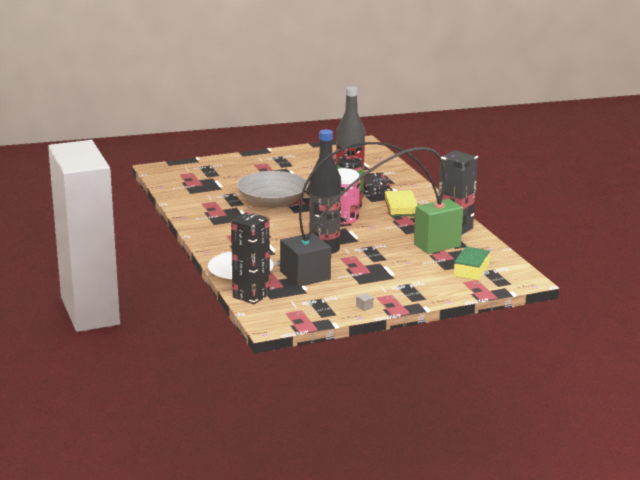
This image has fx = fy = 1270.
### what is distance between the bowl seen at column 272, row 188 and the box seen at column 250, row 257
0.66 metres

### Any idea how far point column 238, row 221 is from point column 379, row 183?
Approximately 0.74 metres.

### What distance is the sponge seen at column 400, row 203 from the camera at?
3.29 metres.

### Check whether the distance from the camera to the box seen at column 250, row 257 exceeds 4.1 metres.
No.

